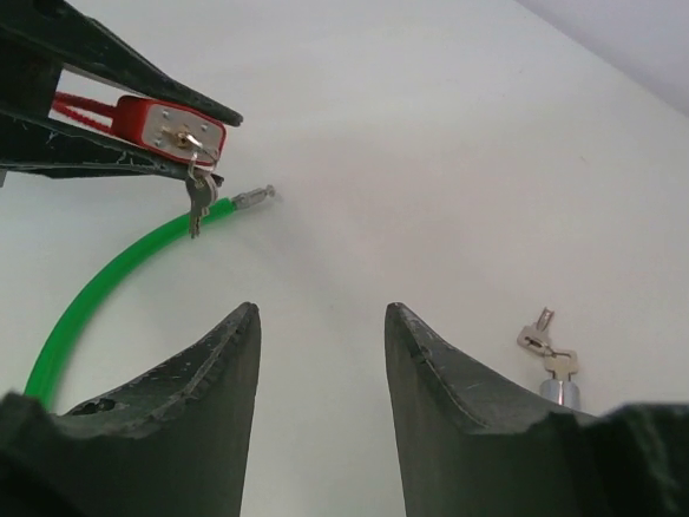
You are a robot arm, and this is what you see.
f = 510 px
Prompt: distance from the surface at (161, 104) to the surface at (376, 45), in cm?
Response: 42.0 cm

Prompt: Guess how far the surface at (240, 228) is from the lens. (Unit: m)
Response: 0.352 m

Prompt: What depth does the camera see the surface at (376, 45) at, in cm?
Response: 54.4 cm

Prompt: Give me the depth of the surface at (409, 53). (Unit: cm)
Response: 54.2 cm

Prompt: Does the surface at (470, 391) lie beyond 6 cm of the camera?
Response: Yes

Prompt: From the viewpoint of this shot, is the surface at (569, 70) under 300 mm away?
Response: No

